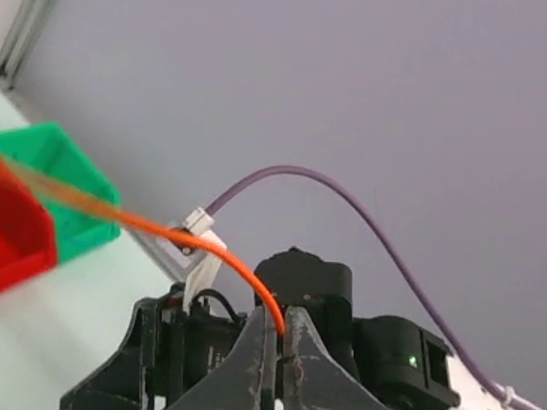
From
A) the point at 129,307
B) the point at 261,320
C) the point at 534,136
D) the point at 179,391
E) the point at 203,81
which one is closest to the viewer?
the point at 261,320

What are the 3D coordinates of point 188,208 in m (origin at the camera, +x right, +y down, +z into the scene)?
(-0.135, 0.007, 0.935)

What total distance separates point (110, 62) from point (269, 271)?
63.4cm

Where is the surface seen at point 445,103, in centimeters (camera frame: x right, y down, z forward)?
(21.2, -12.4, 72.6)

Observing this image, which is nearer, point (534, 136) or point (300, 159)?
point (534, 136)

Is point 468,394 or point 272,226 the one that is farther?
point 272,226

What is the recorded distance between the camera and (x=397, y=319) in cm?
44.3

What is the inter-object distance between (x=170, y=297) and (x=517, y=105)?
1.570 feet

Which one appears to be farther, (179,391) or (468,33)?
(468,33)

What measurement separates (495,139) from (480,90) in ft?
0.205

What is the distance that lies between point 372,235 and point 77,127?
1.713ft

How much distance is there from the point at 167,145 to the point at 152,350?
0.540 metres

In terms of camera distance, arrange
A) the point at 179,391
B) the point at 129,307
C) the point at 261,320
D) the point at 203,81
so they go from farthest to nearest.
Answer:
the point at 203,81
the point at 129,307
the point at 179,391
the point at 261,320

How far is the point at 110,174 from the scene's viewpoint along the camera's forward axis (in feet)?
3.227

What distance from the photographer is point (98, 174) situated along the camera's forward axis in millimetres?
822

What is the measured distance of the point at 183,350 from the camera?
43.2cm

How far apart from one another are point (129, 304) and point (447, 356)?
0.495 metres

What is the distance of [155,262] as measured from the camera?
92.3cm

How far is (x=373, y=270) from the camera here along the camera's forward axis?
826mm

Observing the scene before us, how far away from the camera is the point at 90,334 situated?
2.420 feet

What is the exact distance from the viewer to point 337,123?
0.792 meters

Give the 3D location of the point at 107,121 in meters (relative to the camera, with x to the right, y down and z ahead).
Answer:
(-0.267, -0.132, 0.957)

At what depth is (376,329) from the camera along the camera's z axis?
433 millimetres
